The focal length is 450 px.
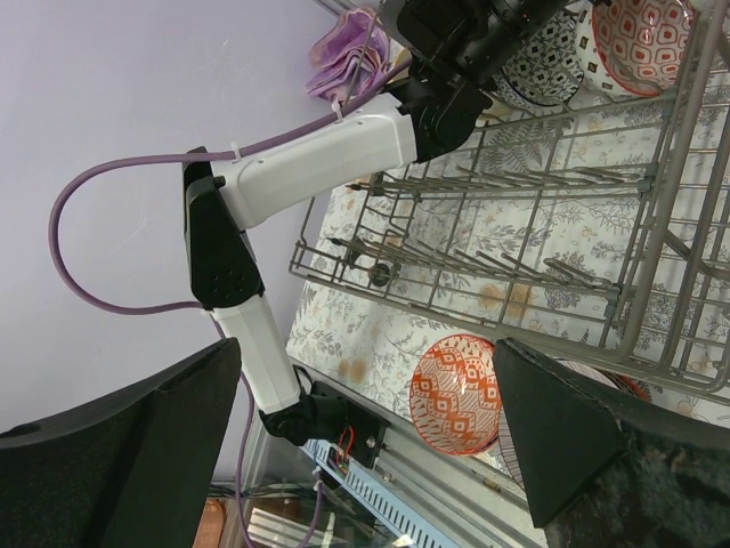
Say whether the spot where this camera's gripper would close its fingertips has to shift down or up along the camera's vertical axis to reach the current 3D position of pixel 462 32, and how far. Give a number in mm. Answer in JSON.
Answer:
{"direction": "up", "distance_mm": 227}

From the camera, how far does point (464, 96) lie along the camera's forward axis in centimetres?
40.4

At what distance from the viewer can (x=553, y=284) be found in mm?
467

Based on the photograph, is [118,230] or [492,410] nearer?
[492,410]

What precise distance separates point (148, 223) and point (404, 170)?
0.463 m

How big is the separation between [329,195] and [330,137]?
0.555 m

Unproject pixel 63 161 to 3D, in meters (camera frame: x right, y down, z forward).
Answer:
(-0.495, -0.190, 0.715)

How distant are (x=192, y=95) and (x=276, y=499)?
85.8 cm

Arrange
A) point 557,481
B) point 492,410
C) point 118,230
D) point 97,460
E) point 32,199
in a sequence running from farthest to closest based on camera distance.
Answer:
1. point 118,230
2. point 32,199
3. point 492,410
4. point 557,481
5. point 97,460

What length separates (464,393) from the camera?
1.611 ft

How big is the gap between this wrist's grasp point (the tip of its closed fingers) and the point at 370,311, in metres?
0.570

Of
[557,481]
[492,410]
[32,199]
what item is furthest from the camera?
[32,199]

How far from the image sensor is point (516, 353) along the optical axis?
0.115 meters

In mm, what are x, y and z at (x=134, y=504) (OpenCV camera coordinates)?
(-38, 36, 72)

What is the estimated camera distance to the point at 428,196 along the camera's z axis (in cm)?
67.8

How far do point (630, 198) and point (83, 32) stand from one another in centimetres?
82.8

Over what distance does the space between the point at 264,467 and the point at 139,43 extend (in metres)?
0.818

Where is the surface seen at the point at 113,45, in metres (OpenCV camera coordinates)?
(-0.425, -0.389, 0.732)

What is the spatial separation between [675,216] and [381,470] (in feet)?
1.498

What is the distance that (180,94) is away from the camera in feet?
2.620

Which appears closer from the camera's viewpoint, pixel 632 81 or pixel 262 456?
pixel 632 81

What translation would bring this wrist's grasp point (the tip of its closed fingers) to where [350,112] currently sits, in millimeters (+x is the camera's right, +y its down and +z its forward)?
(-16, -173, 265)

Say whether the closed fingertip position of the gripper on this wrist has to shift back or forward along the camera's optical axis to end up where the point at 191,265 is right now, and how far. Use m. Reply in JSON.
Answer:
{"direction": "forward", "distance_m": 0.267}

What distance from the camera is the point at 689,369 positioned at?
35.8 cm

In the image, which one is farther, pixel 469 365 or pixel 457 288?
pixel 457 288

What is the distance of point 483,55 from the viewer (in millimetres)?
381

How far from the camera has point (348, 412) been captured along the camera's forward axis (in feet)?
2.184
